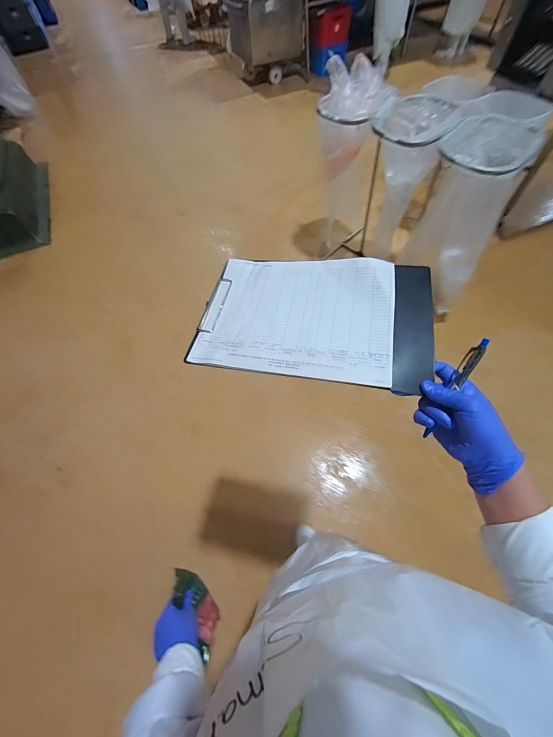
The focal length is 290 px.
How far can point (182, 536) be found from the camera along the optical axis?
126.1cm

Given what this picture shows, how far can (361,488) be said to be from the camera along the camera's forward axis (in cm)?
133.0

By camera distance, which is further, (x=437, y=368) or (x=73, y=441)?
(x=73, y=441)

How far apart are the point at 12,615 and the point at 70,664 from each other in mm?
350

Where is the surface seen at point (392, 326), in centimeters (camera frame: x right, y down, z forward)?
(16.2, -5.9, 40.9)

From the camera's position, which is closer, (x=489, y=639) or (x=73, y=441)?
(x=489, y=639)

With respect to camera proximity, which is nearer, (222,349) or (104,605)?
(222,349)

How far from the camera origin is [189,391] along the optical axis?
5.359ft

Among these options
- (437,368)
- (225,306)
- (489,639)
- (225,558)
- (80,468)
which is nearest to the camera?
(489,639)

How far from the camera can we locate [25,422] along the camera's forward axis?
1.59m

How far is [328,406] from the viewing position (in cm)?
151.1

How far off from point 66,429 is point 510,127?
8.126 feet

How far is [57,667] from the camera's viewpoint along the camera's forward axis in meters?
1.32

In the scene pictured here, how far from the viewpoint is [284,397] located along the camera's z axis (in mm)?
1531

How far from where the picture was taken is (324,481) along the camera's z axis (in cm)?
134.3

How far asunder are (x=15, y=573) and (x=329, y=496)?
1492mm

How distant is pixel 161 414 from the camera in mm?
1563

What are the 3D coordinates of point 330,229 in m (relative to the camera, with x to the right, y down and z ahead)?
(0.414, -1.063, 2.230)

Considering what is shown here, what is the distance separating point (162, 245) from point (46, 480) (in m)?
1.76

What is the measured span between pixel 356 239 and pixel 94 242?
6.702 feet

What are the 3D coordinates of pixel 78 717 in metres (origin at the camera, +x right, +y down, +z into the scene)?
(-0.862, 1.518, 1.270)

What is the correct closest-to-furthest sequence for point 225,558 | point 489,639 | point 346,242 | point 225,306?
point 489,639, point 225,306, point 225,558, point 346,242

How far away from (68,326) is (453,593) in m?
2.39
